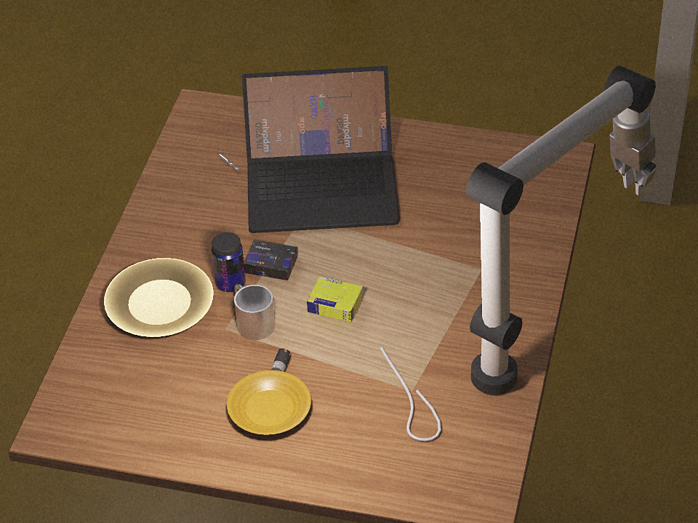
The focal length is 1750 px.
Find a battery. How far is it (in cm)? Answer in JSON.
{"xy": [281, 360], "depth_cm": 329.8}
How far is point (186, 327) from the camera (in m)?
3.375
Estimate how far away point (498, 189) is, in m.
2.878
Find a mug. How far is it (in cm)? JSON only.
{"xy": [254, 311], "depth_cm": 331.7}
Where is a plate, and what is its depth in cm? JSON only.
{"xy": [158, 297], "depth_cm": 345.4}
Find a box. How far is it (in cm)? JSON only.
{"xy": [335, 298], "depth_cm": 340.0}
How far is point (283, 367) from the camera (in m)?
3.292
